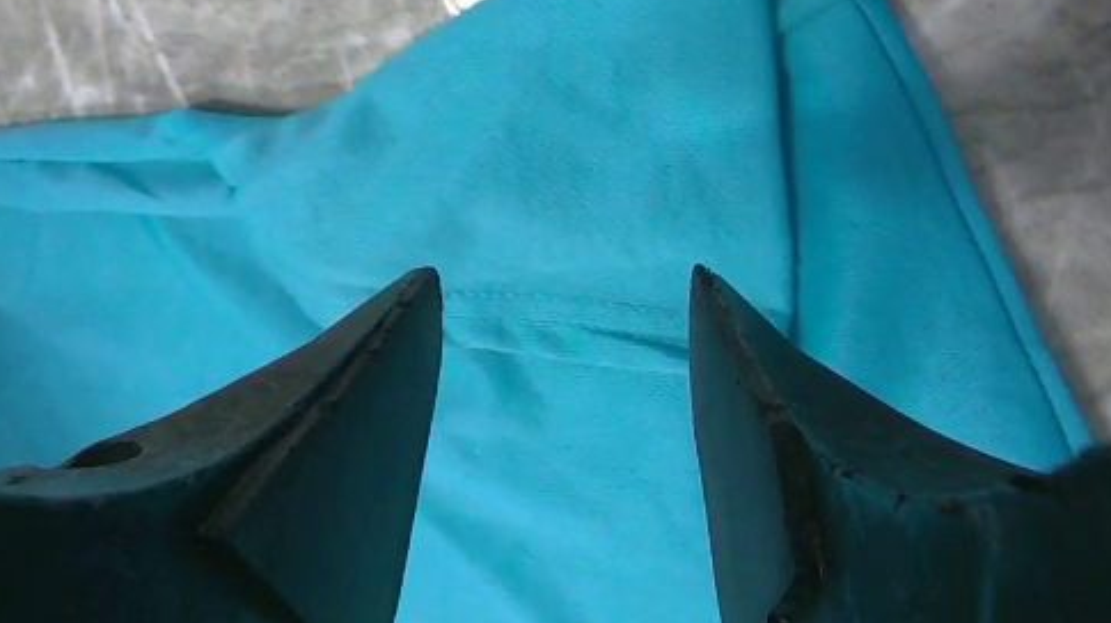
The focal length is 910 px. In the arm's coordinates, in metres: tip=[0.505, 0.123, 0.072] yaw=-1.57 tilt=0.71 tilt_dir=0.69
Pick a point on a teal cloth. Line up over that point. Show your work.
Teal cloth: pixel (699, 90)
Where the gripper would land: (677, 200)
Error right in the image: about 0.004 m
Error up in the image: about 0.024 m
Image right, in the arm's axes = (cos(yaw), sin(yaw)) = (cos(-1.57), sin(-1.57)) = (0.001, -1.000)
Image up, in the arm's axes = (-sin(yaw), cos(yaw)) = (1.000, 0.001)
Move = error right * image right + error up * image up = 0.004 * (0.001, -1.000) + 0.024 * (1.000, 0.001) = (0.024, -0.004) m
Goal = tip + move = (0.505, 0.123) + (0.024, -0.004) = (0.529, 0.119) m
Length of the move = sqrt(0.024^2 + (-0.004)^2) = 0.024 m
Lined up before moving (within 0.02 m)? 0.024 >= 0.02, so no
